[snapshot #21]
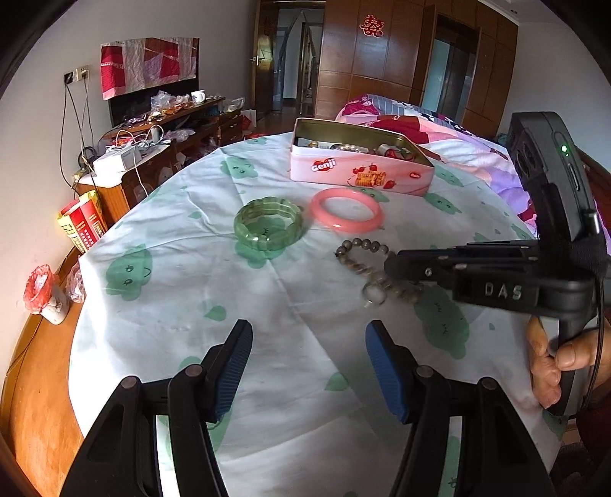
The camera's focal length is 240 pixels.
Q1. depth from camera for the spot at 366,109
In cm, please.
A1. Roughly 113.1 centimeters

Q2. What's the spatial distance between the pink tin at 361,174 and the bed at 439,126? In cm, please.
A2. Roughly 79.2 centimeters

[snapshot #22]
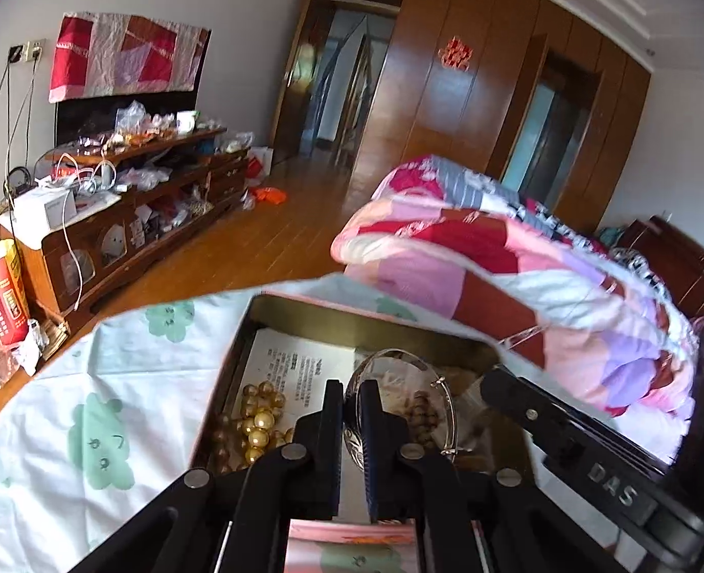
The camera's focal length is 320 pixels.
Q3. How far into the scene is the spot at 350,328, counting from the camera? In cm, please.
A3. Roughly 23.7 centimeters

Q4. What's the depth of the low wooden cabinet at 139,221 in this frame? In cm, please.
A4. Roughly 104.6 centimeters

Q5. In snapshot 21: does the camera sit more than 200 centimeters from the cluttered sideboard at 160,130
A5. No

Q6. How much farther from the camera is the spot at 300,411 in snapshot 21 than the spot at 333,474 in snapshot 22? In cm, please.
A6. 3.0 centimeters

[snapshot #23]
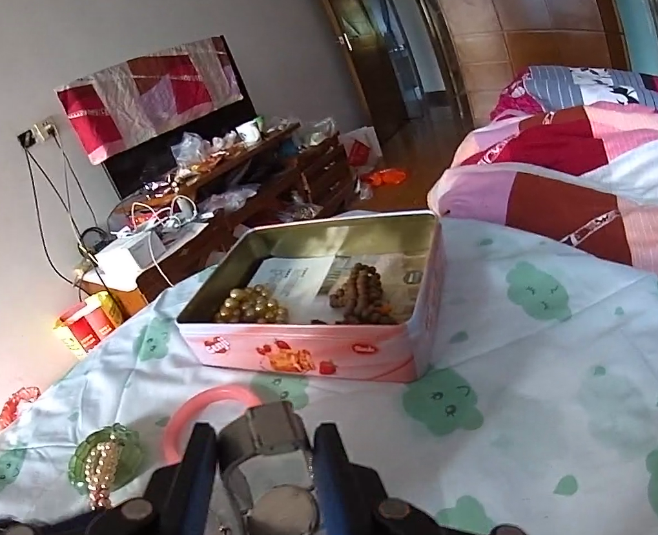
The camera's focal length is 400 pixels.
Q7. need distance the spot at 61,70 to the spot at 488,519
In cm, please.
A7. Roughly 185.0 centimeters

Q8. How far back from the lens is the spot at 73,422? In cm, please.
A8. Roughly 28.1 centimeters

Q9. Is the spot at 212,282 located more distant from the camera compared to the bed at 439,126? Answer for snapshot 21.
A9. No

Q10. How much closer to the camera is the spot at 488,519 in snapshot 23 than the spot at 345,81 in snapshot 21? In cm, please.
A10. 212.4 centimeters

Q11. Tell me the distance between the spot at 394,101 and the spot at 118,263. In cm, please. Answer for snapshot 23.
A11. Roughly 310.9 centimeters

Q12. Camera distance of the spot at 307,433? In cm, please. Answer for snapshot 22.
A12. Roughly 8.7 centimeters

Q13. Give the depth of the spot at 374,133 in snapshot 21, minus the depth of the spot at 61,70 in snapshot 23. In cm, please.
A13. -86.4 centimeters

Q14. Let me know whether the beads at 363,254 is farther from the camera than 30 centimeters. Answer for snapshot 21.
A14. No

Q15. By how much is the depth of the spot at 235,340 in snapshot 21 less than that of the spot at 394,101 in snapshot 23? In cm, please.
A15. 340.1 centimeters

